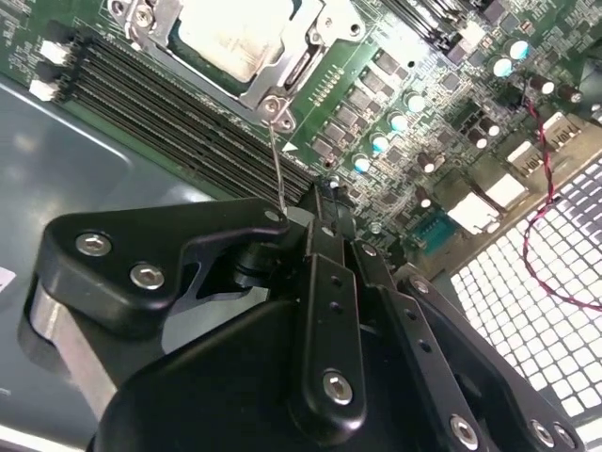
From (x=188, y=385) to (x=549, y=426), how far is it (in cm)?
7.7

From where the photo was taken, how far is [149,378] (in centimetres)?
5.7

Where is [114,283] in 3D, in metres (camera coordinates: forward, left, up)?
(0.065, 0.032, -0.010)

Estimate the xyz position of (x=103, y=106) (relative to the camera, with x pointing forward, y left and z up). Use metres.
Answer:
(0.193, 0.102, 0.061)

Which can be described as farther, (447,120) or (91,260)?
(447,120)

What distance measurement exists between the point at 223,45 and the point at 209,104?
0.032 meters

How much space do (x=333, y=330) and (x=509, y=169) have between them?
15.7 cm

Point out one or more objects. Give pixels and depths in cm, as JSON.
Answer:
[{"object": "thin locking lever", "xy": [276, 159], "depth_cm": 20.4}, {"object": "cpu cover", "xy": [299, 58], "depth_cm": 17.5}]

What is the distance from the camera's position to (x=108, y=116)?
0.196 m

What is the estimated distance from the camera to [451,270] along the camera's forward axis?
0.676 ft

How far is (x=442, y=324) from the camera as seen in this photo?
10.3 centimetres

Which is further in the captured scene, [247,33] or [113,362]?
[247,33]

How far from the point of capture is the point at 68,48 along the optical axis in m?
0.168

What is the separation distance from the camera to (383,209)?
22.5 cm

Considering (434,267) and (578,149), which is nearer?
(578,149)

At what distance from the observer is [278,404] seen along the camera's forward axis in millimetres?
62

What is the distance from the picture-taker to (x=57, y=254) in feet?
0.213

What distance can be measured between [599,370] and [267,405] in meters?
0.127
